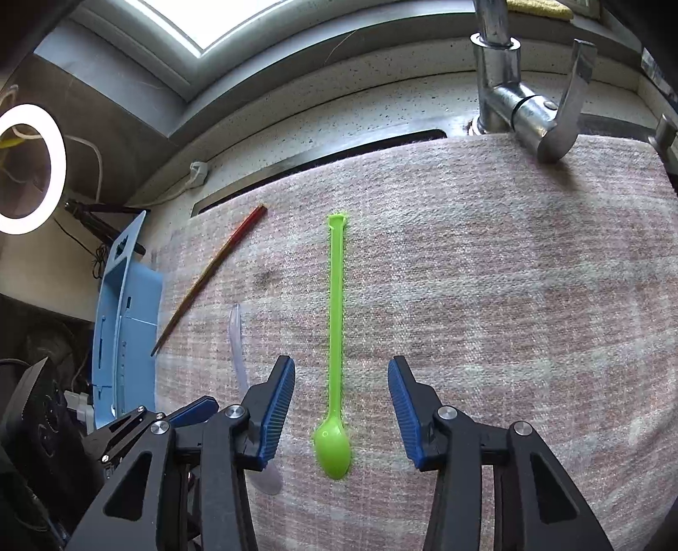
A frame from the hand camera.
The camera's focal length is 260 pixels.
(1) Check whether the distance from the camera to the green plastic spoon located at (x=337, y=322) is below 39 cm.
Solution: yep
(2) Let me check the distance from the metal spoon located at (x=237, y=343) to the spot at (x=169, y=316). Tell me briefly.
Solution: 12.1 cm or so.
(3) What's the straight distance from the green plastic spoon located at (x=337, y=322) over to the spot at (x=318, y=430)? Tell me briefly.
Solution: Looks like 6.8 cm.
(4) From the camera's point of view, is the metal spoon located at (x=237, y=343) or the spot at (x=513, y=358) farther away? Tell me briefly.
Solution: The metal spoon located at (x=237, y=343), by depth.
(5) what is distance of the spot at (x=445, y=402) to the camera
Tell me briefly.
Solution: Somewhere near 12.1 cm.
